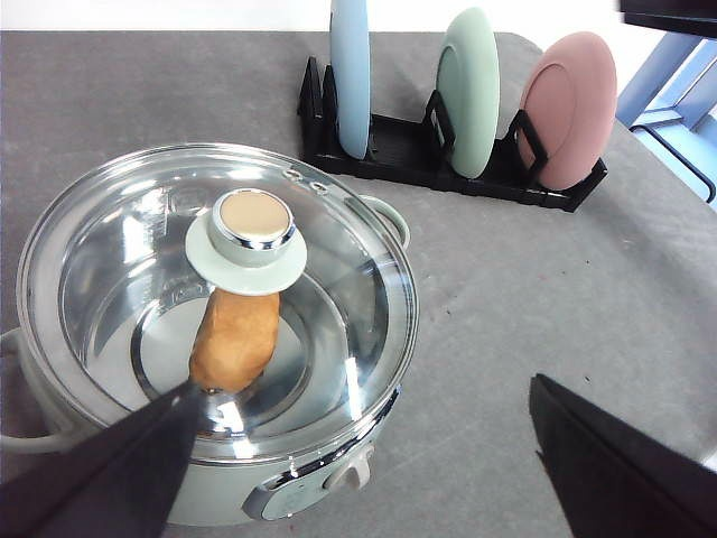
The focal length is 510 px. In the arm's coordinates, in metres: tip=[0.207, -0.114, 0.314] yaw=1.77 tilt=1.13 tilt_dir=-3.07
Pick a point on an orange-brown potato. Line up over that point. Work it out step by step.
Orange-brown potato: pixel (236, 335)
Spot straight below the gripper: below the image
Error right in the image ≈ -0.042 m
Error up in the image ≈ 0.139 m
Image right, in the arm's axes = (cos(yaw), sin(yaw)) = (cos(1.77), sin(1.77)) = (-0.198, 0.980)
Image up, in the arm's axes = (-sin(yaw), cos(yaw)) = (-0.980, -0.198)
Move = error right × image right + error up × image up = -0.042 × (-0.198, 0.980) + 0.139 × (-0.980, -0.198) = (-0.128, -0.069) m
Goal = tip + move = (0.207, -0.114) + (-0.128, -0.069) = (0.079, -0.183) m
Distance to move = √((-0.128)² + (-0.069)²) = 0.145 m
Already lined up (within 0.02 m)? 0.145 ≥ 0.02, so no
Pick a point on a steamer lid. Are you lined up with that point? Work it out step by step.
Steamer lid: pixel (124, 258)
Spot straight below the gripper: below the image
Error right in the image ≈ -0.132 m
Error up in the image ≈ 0.200 m
Image right, in the arm's axes = (cos(yaw), sin(yaw)) = (cos(1.77), sin(1.77)) = (-0.198, 0.980)
Image up, in the arm's axes = (-sin(yaw), cos(yaw)) = (-0.980, -0.198)
Move = error right × image right + error up × image up = -0.132 × (-0.198, 0.980) + 0.200 × (-0.980, -0.198) = (-0.170, -0.169) m
Goal = tip + move = (0.207, -0.114) + (-0.170, -0.169) = (0.037, -0.283) m
Distance to move = √((-0.170)² + (-0.169)²) = 0.240 m
Lined up (within 0.02 m)? 0.240 ≥ 0.02, so no
